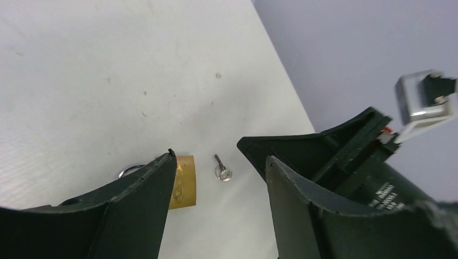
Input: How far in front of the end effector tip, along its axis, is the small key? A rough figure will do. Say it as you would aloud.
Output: ten centimetres
